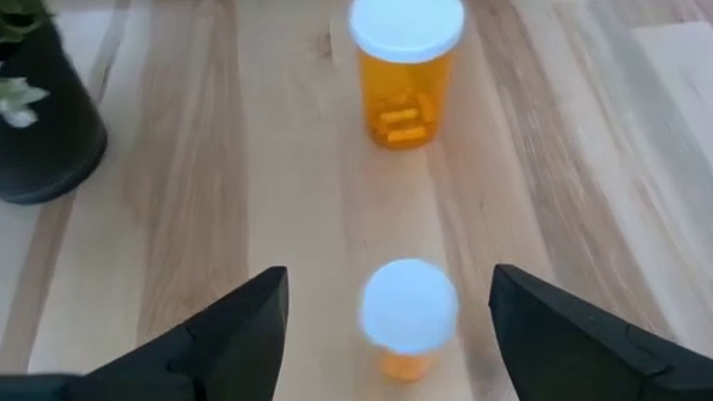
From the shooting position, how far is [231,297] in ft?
0.28

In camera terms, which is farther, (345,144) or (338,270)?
(345,144)

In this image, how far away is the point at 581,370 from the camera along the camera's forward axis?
0.07 meters

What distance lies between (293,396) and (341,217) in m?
0.08

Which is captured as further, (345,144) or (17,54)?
(345,144)

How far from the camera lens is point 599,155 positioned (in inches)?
8.75

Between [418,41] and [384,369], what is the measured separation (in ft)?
0.42

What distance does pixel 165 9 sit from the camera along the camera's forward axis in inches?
12.03

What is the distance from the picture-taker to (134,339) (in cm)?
18.8

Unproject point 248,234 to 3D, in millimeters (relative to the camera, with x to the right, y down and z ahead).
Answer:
(-50, 16, 211)

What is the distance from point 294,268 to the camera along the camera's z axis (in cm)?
20.1

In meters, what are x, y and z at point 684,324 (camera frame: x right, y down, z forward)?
(0.129, 0.049, 0.178)

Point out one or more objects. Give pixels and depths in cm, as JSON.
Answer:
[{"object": "small orange bottle", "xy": [407, 320], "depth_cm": 12.5}]

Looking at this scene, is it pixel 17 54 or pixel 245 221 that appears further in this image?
pixel 245 221

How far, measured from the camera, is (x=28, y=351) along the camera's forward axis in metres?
0.19

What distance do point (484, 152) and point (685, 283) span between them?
101 mm

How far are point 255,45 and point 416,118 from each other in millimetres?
124

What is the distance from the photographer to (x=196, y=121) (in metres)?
0.25
